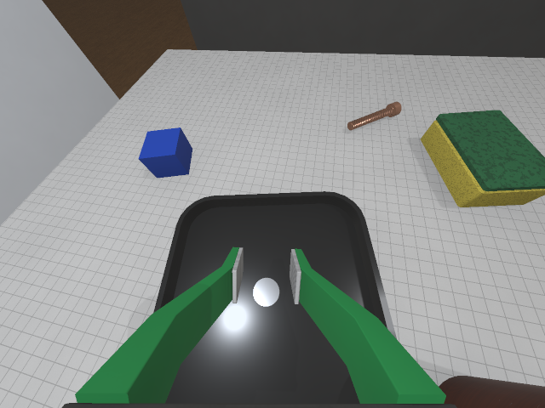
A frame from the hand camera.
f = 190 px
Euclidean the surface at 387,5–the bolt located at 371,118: 30.5 cm
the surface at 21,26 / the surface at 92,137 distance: 30.6 cm
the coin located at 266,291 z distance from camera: 14.8 cm
